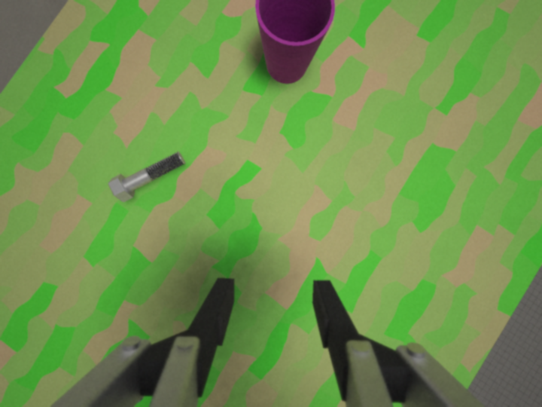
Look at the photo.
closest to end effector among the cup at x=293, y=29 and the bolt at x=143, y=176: bolt
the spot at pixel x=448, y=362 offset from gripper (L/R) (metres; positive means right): +0.19
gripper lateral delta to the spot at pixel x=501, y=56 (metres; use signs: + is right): +0.26
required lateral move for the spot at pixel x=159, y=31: left
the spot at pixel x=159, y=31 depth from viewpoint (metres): 0.33
